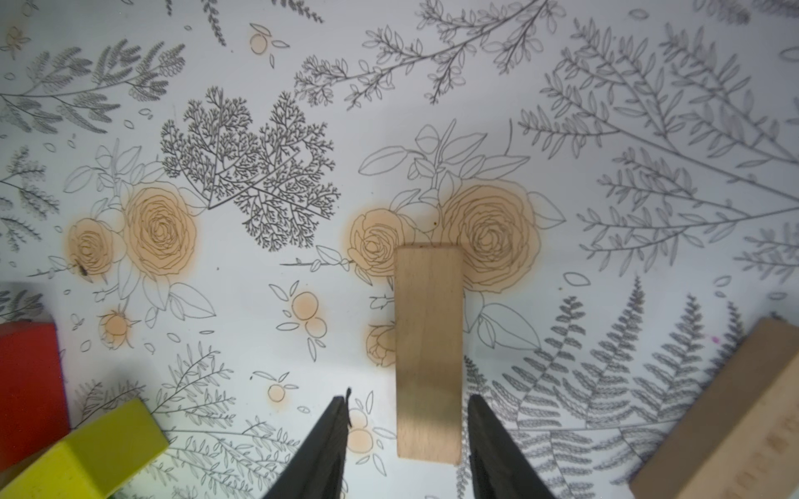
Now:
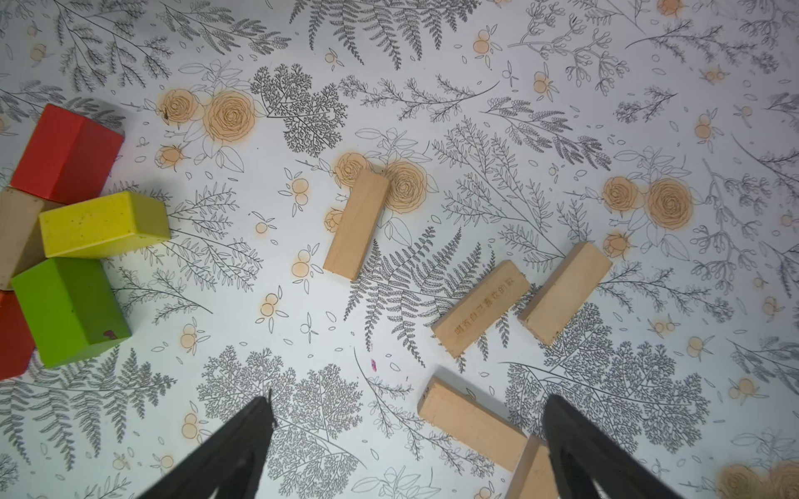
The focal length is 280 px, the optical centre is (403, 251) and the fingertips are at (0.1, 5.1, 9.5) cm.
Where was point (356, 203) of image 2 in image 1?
[411, 323]
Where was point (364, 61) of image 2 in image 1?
[320, 15]
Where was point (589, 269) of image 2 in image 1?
out of view
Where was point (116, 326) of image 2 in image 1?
out of view
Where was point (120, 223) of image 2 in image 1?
[76, 493]
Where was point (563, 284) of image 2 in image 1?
out of view
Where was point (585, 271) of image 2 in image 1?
out of view
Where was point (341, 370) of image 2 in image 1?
out of view
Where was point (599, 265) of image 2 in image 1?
out of view
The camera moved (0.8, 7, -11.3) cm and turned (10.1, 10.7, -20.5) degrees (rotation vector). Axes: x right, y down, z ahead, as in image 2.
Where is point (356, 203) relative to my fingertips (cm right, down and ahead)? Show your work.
In image 1: (411, 323)
Lens distortion: small
With the camera's turn undone = (411, 323) rotated by (-10.1, -10.7, 20.5) degrees = (321, 368)
Disparity in y = 368 − 203 = 165 px
Pixels from centre = 368 − 251 = 117 px
Depth = (focal length × move down − pixels from centre × move ahead) ÷ disparity = (280 × 7 − 117 × (-11.3)) ÷ 165 = (1960 − (-1322.1)) ÷ 165 = 3282.1 ÷ 165 = 19.9 cm
Right of the camera ≈ -3.3 cm
Down from the camera ≈ -3.1 cm
Offset = (right, down, depth) − fingertips = (-3.3, -3.1, 19.9) − (0.1, 5.1, 9.5) = (-3.4, -8.2, 10.4) cm
Between the fingers? no
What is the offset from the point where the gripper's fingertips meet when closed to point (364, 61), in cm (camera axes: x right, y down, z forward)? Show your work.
In image 1: (320, 15)
Lens distortion: small, but non-square pixels can throw off triangulation
Depth by eye ≈ 23.3 cm
Right of the camera ≈ -3.3 cm
Down from the camera ≈ -14.8 cm
Offset = (right, down, depth) − fingertips = (-3.3, -14.8, 23.3) − (0.1, 5.1, 9.5) = (-3.4, -19.9, 13.8) cm
Between the fingers? no
